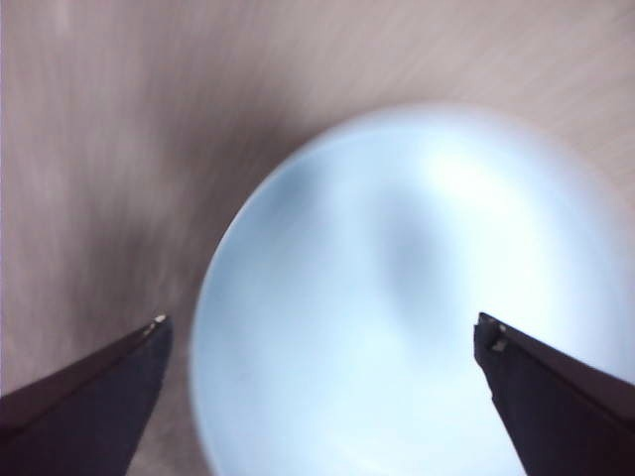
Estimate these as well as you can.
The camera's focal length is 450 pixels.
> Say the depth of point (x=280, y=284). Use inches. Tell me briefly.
Along the camera's viewing axis, point (x=280, y=284) is 8.4in out.
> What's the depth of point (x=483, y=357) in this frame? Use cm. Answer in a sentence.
Relative to the camera, point (x=483, y=357) sits at a depth of 12.9cm.
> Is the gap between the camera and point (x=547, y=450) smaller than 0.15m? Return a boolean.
True
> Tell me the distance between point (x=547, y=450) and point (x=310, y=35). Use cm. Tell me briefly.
The 3D distance between point (x=547, y=450) and point (x=310, y=35) comes to 22.5cm.
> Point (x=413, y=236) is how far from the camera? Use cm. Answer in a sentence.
From where the picture was taken, point (x=413, y=236) is about 22.5cm away.
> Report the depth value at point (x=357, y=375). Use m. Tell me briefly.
Point (x=357, y=375) is at a depth of 0.210m.
